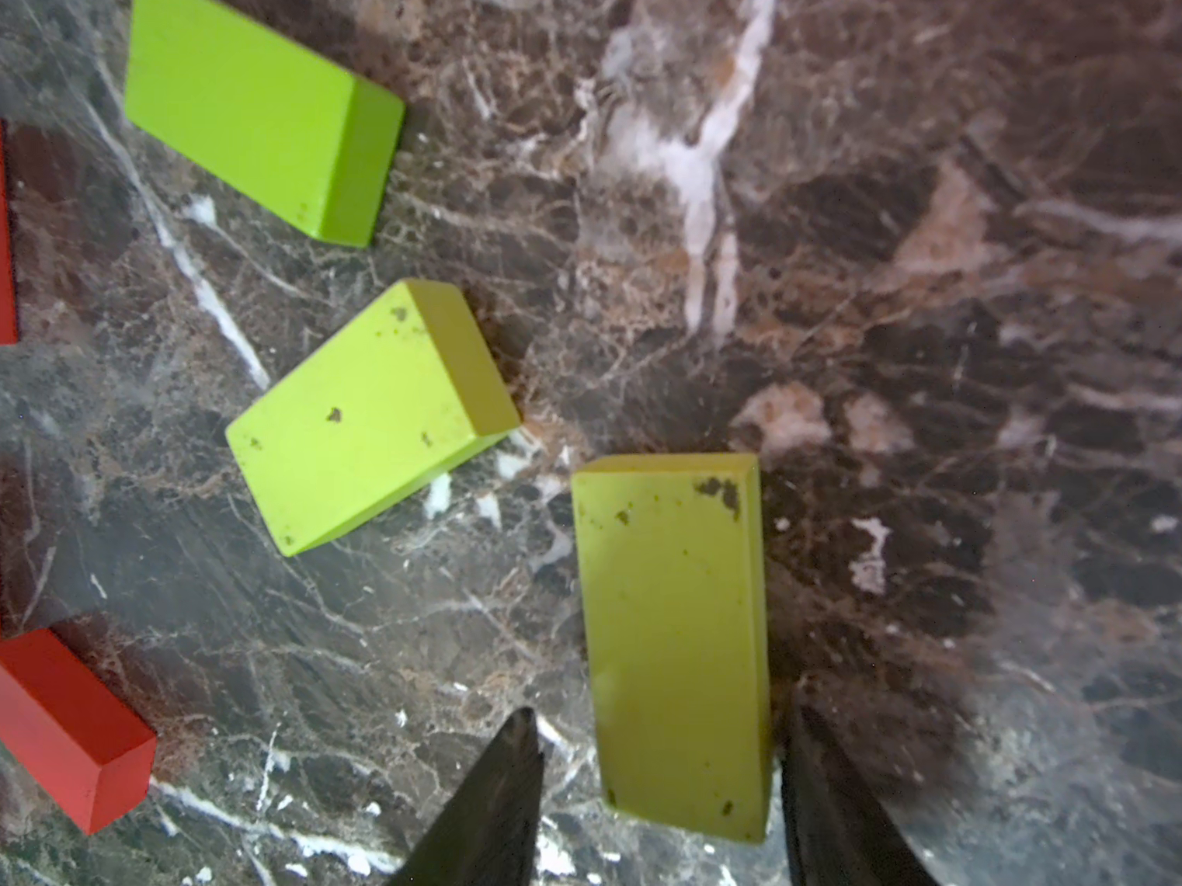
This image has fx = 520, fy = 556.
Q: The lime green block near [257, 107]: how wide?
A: 3.0 cm
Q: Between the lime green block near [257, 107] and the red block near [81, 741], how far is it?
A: 18.8 cm
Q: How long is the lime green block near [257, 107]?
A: 5.9 cm
